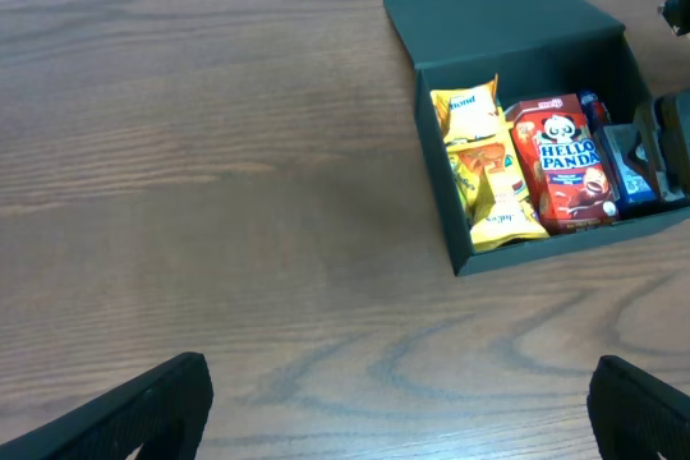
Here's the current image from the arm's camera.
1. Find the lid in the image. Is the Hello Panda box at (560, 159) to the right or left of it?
right
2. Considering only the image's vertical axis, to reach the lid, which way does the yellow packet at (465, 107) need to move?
up
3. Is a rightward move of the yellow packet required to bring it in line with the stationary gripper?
no
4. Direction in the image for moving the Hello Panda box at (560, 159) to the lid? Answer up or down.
up
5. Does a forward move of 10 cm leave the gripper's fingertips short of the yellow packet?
yes
